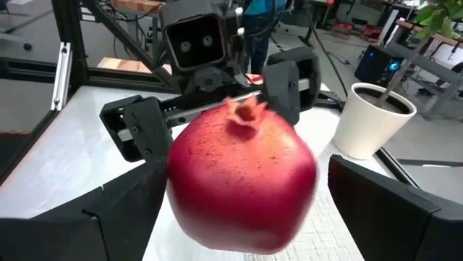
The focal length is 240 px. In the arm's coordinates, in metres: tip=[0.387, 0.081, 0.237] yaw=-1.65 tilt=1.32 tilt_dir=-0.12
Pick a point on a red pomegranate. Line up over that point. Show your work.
Red pomegranate: at (241, 164)
Going straight down, the gripper lands at: (252, 169)
Offset right in the image ≈ -0.006 m
Offset up in the image ≈ -0.008 m, after correcting for the viewing angle (in raw pixels, the point is above the landing spot)
Image right, in the arm's axes = (cos(yaw), sin(yaw)) = (cos(-1.65), sin(-1.65)) = (-0.079, -0.997)
Image up, in the arm's axes = (-sin(yaw), cos(yaw)) = (0.997, -0.079)
Move = offset right × image right + offset up × image up = -0.006 × (-0.079, -0.997) + (-0.008) × (0.997, -0.079) = (-0.008, 0.007) m
New position = tip + move = (0.387, 0.081) + (-0.008, 0.007) = (0.379, 0.088) m
Distance to move = √((-0.008)² + 0.007²) = 0.011 m
Lined up before the move (within 0.02 m)? 0.011 < 0.02, so yes
